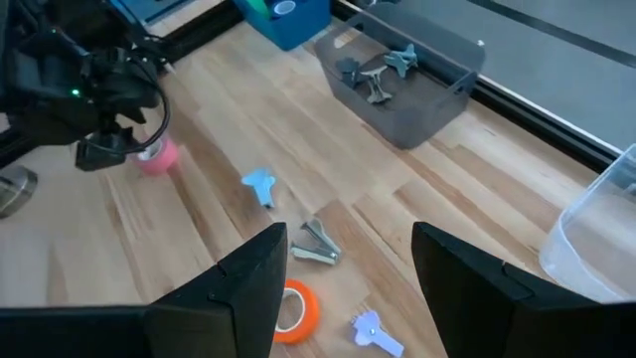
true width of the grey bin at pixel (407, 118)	20.8 centimetres.
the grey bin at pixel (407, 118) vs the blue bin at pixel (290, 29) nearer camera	The grey bin.
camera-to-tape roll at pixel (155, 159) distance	48.5 centimetres.
